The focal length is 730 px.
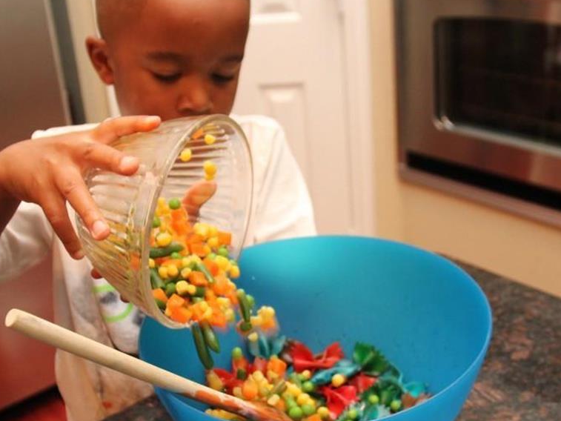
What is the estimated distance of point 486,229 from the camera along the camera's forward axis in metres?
1.94

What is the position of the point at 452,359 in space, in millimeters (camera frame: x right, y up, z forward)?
(173, -149, 734)

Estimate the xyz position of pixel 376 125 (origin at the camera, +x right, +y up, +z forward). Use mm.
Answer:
(280, 249, 2124)

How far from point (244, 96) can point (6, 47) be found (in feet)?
2.37

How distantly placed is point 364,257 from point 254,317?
0.47ft

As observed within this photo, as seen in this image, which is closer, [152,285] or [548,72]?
[152,285]

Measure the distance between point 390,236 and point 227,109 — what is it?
1.41 meters

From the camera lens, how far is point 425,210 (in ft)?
6.90

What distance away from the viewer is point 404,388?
2.39ft

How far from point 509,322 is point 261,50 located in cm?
141

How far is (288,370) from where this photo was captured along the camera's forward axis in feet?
2.51

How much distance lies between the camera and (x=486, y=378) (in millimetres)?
727

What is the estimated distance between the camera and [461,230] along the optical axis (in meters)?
2.01

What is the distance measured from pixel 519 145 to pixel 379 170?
51cm

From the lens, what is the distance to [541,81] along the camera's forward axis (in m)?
1.71

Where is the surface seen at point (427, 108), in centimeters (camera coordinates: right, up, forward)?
(39, 27, 194)

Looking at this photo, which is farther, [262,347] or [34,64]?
[34,64]

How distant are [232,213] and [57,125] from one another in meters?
1.02

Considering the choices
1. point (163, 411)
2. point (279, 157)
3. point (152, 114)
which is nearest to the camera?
point (163, 411)

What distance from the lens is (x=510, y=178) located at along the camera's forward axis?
1.83m

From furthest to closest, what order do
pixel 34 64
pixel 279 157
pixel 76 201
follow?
1. pixel 34 64
2. pixel 279 157
3. pixel 76 201

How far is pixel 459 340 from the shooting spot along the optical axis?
0.73 meters

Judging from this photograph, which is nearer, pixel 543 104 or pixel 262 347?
pixel 262 347
